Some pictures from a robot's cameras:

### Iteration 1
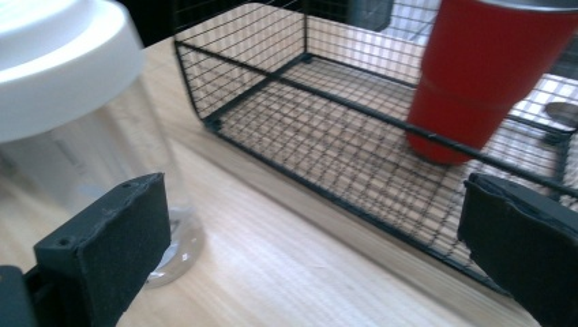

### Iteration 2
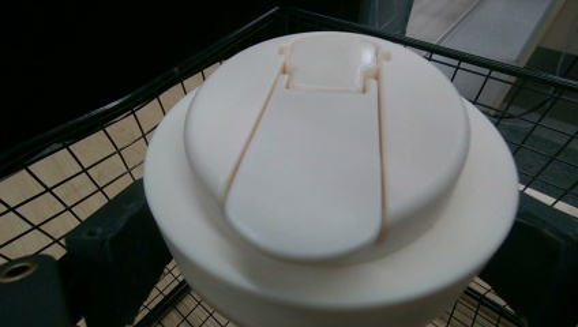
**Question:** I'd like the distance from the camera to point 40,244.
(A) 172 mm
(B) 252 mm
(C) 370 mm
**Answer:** (B) 252 mm

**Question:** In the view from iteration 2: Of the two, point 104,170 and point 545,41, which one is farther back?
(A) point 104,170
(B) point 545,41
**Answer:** (B) point 545,41

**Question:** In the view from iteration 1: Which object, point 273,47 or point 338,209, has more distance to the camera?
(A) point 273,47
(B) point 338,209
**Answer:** (A) point 273,47

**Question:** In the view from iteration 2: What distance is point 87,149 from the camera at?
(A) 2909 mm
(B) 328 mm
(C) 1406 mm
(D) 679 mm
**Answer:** (B) 328 mm

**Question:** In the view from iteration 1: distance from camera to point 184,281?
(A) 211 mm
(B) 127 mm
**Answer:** (A) 211 mm

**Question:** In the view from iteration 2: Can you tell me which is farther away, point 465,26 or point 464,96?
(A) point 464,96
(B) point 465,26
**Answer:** (B) point 465,26

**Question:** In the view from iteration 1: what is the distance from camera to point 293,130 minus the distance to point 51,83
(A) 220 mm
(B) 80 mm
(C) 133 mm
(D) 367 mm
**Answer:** (A) 220 mm

